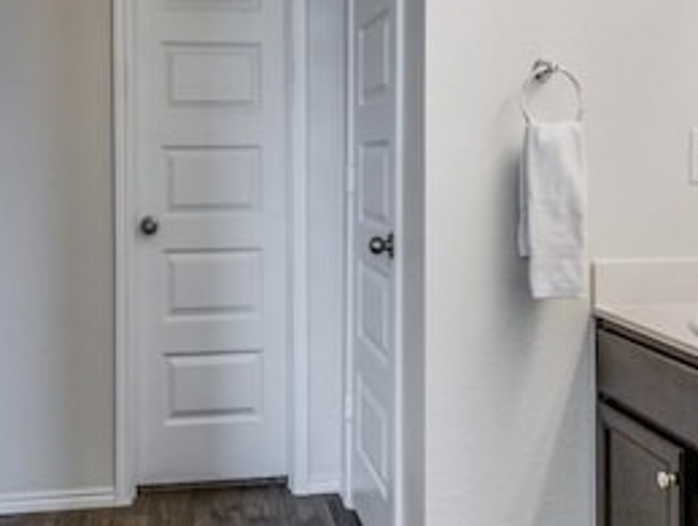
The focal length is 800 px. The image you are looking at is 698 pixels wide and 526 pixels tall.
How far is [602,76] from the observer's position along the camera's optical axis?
5.96 ft

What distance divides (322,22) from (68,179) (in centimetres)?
99

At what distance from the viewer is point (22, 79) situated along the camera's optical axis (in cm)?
245

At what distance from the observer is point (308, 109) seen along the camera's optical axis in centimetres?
267

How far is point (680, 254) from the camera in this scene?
1915 millimetres

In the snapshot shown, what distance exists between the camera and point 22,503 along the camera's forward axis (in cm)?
262

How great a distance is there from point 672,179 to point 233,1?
151 cm

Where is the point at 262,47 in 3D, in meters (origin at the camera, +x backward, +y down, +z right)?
(-2.65, -0.74, -0.30)

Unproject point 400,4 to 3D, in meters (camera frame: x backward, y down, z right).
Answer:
(-1.86, -0.62, 0.12)

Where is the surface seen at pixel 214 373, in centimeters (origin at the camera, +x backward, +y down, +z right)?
(-279, 37, -47)

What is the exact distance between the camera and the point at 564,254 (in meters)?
1.73

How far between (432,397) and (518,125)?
634mm

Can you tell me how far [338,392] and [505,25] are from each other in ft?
4.85

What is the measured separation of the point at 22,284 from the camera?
254 centimetres

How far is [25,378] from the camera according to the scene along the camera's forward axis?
2573 mm

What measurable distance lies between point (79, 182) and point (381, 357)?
3.71 feet

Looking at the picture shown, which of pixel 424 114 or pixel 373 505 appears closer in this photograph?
pixel 424 114

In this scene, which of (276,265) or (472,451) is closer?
(472,451)

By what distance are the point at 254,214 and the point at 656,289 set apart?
1.34 meters

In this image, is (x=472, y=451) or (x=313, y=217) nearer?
(x=472, y=451)

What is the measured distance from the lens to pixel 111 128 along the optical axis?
8.30 feet
